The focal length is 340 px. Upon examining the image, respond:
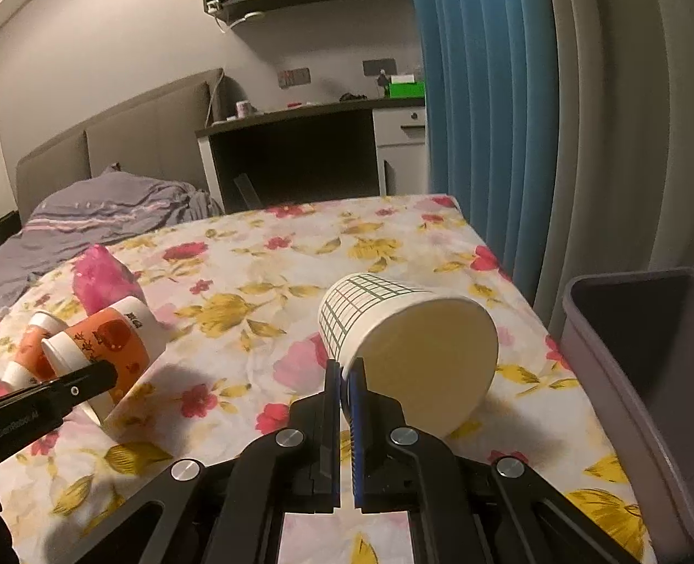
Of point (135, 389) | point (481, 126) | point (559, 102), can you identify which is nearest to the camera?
point (135, 389)

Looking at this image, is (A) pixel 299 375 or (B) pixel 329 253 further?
(B) pixel 329 253

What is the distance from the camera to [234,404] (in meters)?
0.217

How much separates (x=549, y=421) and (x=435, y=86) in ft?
3.675

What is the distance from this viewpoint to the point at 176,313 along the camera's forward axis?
326mm

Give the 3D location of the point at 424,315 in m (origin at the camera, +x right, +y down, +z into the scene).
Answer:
(0.030, 0.013, 0.127)

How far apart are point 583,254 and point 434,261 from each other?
206mm

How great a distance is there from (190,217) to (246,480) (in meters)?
1.373

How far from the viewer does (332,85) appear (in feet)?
5.341

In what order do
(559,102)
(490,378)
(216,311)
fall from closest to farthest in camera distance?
(490,378), (216,311), (559,102)

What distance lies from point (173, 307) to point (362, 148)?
1.185 metres

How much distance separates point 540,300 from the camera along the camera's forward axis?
49.2cm

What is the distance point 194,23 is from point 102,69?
2.302 ft

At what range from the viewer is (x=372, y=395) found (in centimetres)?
10.1

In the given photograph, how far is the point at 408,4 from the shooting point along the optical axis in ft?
4.462

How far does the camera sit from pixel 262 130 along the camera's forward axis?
1449 millimetres

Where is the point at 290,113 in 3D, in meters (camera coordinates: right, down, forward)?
(-0.221, -0.673, 1.225)

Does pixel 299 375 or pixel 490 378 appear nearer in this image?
pixel 490 378

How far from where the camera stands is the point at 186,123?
144.1 centimetres

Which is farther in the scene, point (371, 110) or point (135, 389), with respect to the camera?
point (371, 110)

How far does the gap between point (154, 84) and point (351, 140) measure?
1314mm

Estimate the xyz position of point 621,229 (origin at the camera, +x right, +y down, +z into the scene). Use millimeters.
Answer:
(332, -65, 307)

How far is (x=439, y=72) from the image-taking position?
910mm
